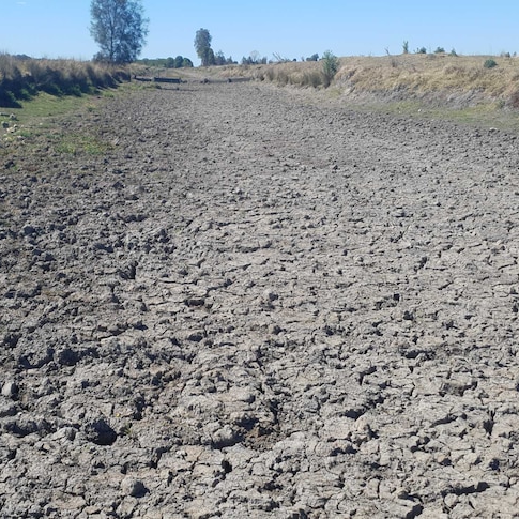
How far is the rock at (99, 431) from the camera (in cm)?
365.8
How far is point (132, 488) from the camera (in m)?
3.189
